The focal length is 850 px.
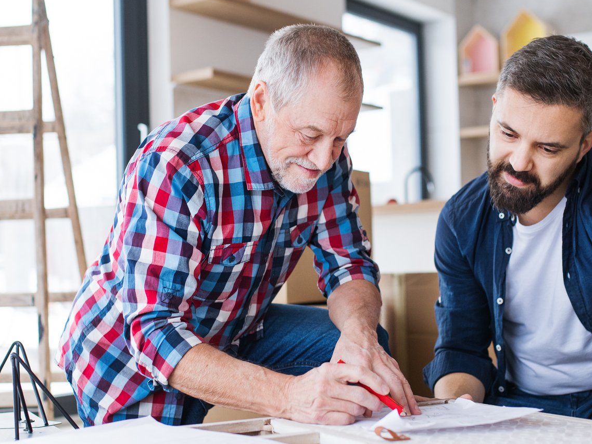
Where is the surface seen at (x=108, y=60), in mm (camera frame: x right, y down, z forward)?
(-743, -640, 3433)

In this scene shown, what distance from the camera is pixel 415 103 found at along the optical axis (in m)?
5.63

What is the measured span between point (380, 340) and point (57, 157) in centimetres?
192

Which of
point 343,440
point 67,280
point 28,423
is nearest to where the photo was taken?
point 343,440

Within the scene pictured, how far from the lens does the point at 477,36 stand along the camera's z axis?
558 centimetres

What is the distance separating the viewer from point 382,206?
347 centimetres

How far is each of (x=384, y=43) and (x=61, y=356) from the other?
4169 millimetres

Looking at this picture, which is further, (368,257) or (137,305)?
(368,257)

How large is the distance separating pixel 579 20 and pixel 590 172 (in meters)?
4.39

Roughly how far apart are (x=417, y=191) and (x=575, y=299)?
11.7 feet

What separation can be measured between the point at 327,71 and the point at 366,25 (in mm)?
3987

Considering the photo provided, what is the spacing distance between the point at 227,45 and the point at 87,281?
2.38 metres

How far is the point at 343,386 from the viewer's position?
1.08m

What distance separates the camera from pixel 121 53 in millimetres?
3440

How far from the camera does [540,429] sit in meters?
0.99

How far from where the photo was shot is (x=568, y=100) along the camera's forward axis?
1352mm

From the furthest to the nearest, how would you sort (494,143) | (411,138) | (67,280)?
(411,138) → (67,280) → (494,143)

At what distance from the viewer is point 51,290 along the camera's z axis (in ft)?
10.5

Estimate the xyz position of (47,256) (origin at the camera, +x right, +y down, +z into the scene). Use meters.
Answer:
(-0.78, 0.11, 2.71)

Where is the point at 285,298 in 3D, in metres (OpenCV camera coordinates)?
(-0.03, 0.19, 2.13)

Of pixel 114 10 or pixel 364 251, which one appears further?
pixel 114 10

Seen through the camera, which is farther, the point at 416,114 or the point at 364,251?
the point at 416,114

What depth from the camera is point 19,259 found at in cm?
306
